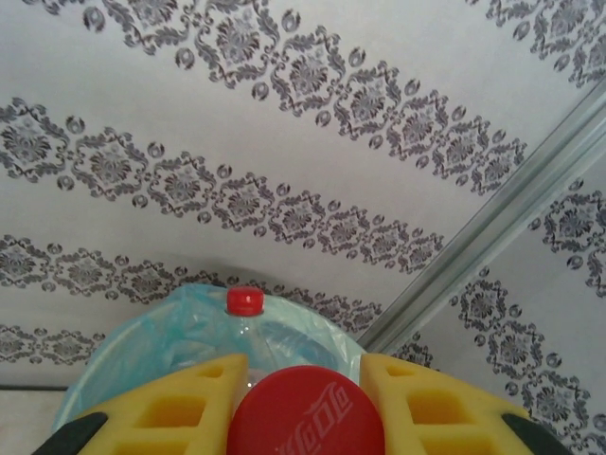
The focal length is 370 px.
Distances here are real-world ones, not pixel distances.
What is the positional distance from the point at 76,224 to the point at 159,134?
0.398 feet

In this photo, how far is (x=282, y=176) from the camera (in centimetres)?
35.2

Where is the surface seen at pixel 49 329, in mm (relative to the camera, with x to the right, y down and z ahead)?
(-286, 110, 416)

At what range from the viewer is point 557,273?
1.237ft

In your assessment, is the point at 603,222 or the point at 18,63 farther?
the point at 603,222

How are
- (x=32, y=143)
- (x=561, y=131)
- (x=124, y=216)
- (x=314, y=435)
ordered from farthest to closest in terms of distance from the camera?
(x=561, y=131) > (x=124, y=216) > (x=32, y=143) > (x=314, y=435)

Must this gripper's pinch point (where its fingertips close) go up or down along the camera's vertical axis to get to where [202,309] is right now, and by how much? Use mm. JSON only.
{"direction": "down", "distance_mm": 26}

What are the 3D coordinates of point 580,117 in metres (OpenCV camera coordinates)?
(0.273, -0.112, 0.362)

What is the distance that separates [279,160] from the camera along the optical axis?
340 mm

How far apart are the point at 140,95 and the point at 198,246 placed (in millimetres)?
161

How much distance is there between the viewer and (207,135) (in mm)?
309

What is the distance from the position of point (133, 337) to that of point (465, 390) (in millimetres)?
239

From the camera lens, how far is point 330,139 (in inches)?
13.26

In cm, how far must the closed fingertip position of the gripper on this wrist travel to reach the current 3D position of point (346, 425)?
2.3

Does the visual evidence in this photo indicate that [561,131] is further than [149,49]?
Yes

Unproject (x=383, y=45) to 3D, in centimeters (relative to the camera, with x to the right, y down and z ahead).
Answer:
(6.3, -14.7, 29.1)

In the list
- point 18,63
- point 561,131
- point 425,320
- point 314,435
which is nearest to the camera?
point 314,435

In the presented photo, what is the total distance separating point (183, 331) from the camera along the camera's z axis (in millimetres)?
296

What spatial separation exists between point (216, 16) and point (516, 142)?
12.35 inches

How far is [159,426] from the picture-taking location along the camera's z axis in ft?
0.234

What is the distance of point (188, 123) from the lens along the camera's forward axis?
0.983 ft

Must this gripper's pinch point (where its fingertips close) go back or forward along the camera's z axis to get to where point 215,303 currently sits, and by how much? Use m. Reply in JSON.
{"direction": "forward", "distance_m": 0.207}

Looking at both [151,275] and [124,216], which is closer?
[124,216]

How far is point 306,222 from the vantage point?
15.56 inches

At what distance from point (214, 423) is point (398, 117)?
319mm

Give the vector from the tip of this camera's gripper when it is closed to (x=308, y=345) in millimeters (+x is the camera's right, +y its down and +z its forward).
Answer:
(4, 74, 264)

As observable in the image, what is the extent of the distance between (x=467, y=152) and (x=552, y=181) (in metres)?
0.099
